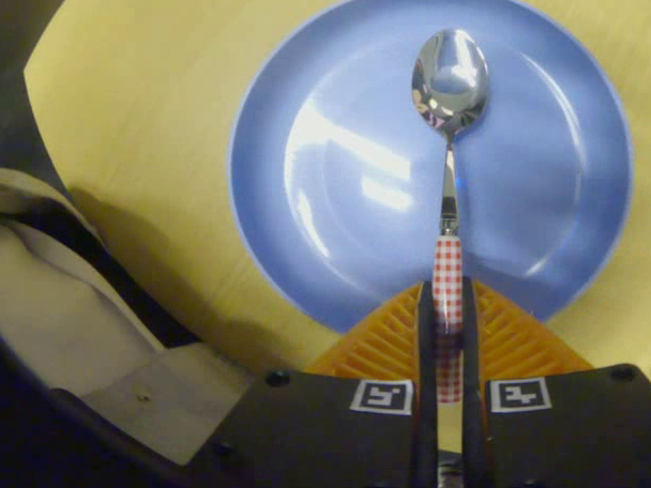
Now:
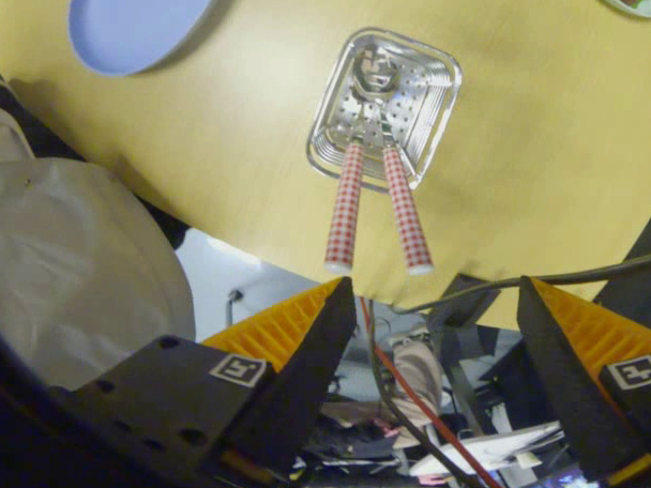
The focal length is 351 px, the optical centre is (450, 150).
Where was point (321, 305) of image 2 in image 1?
on the gripper
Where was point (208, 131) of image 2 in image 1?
hidden
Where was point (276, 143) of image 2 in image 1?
hidden
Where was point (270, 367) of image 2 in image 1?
on the gripper
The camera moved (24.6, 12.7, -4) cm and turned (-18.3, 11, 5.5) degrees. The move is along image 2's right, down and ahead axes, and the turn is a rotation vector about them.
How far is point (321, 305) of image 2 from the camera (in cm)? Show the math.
In image 1: it moves with the camera, so can't triangulate
Estimated depth ≈ 11.4 cm
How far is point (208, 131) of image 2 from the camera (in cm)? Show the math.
In image 1: hidden, so can't triangulate
Estimated depth ≈ 27.3 cm
